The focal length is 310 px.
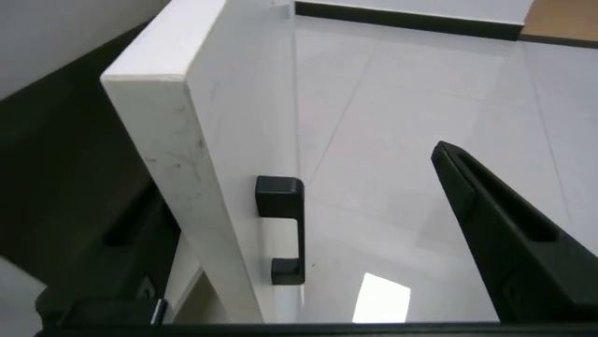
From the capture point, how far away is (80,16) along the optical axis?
0.200m

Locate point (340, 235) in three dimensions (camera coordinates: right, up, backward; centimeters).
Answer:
(11.6, -16.7, -80.8)

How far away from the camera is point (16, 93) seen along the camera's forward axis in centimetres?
17.8

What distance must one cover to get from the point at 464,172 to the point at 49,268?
270mm

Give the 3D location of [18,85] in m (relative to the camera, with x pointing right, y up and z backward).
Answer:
(-0.164, 0.051, -0.178)

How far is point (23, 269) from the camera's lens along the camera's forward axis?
20.3cm

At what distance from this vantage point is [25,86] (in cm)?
18.2

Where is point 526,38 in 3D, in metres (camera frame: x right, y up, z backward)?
(1.072, 0.621, -1.397)

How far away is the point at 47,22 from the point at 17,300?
0.179m

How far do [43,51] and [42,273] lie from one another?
0.150 meters

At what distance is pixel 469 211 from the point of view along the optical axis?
9.6 centimetres

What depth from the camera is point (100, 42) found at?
221 mm

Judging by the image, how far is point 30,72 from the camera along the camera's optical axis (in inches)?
7.15

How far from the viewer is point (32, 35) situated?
0.578ft

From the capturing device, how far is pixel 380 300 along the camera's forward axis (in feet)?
2.270
